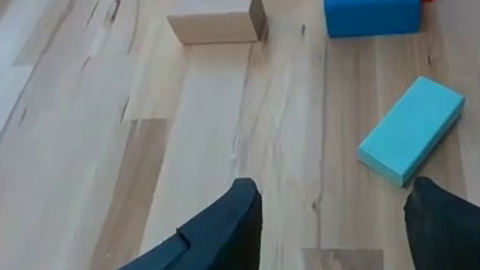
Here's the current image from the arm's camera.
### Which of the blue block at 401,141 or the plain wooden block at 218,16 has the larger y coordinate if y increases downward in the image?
the blue block

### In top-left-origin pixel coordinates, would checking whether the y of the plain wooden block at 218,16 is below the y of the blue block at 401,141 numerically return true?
yes

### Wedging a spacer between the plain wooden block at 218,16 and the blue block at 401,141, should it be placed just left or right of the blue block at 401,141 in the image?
left

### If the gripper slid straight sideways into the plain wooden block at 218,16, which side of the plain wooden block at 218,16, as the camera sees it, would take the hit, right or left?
right

